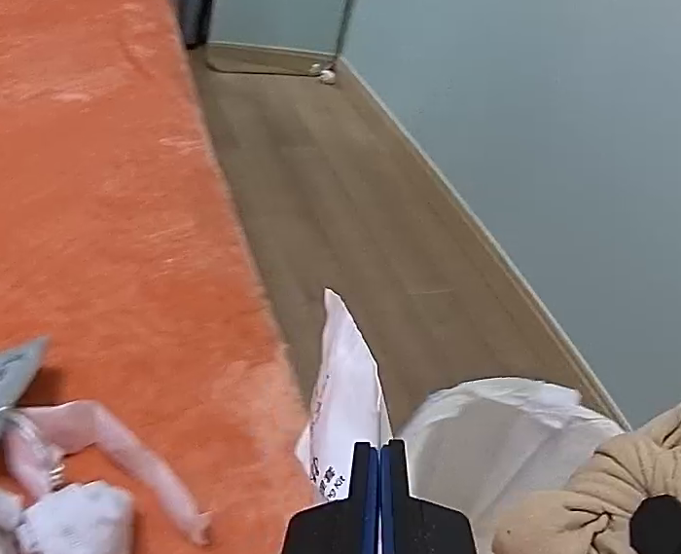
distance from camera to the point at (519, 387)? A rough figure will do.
45 centimetres, roughly.
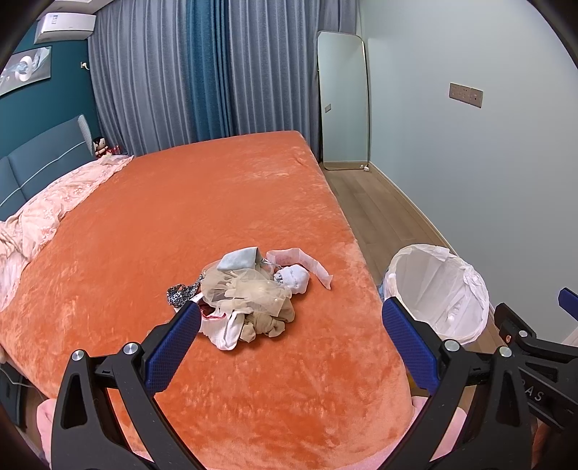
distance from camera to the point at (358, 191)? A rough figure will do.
175 centimetres, roughly.
